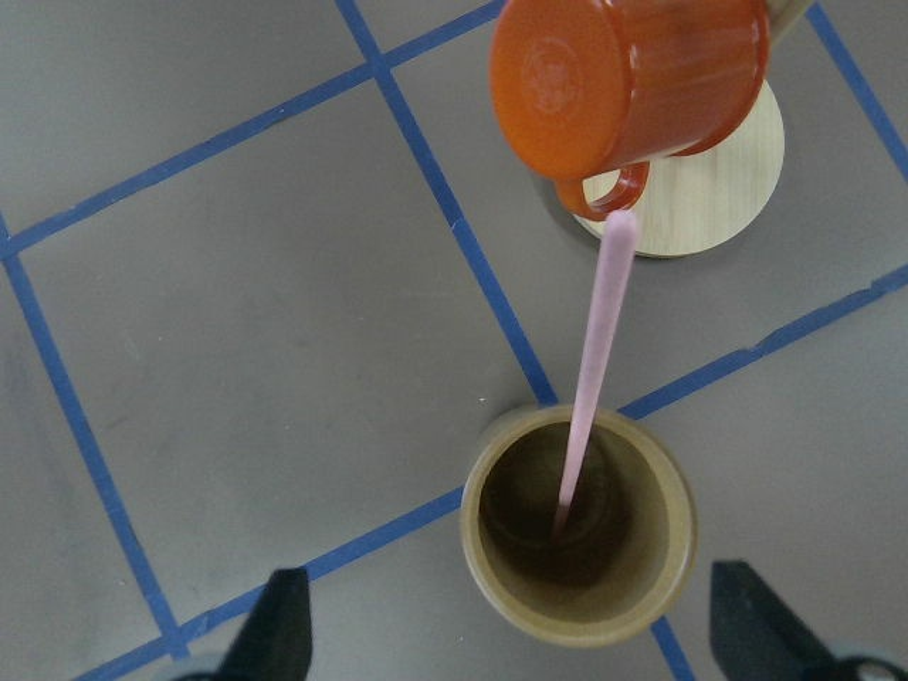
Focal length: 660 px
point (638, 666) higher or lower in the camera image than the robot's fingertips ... Lower.
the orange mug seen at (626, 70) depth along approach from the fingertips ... 5 centimetres.
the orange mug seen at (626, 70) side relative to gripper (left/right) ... Right.
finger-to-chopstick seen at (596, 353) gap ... 7 centimetres.
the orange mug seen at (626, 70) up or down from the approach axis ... Up.
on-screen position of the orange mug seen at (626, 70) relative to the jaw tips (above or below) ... Above.
